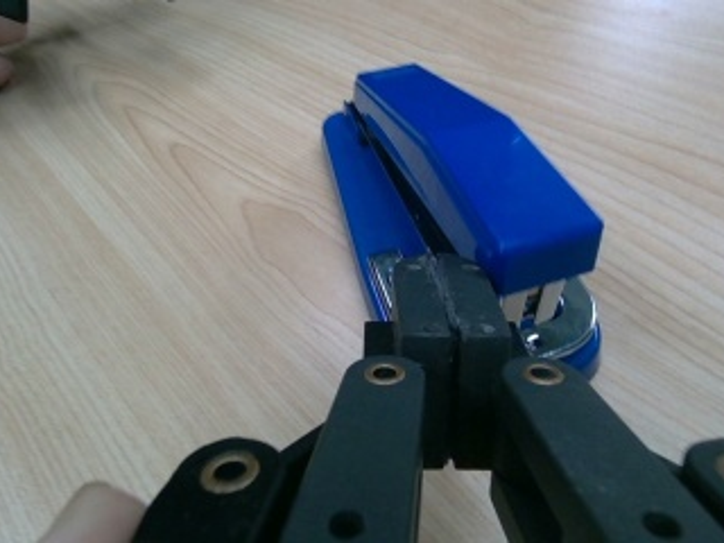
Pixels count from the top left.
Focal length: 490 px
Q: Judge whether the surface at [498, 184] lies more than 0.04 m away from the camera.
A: Yep
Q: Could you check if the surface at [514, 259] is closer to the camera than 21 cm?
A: Yep
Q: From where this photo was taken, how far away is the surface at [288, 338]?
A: 15.3 cm
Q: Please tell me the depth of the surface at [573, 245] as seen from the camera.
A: 9.9 cm
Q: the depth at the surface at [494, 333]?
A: 7.5 cm
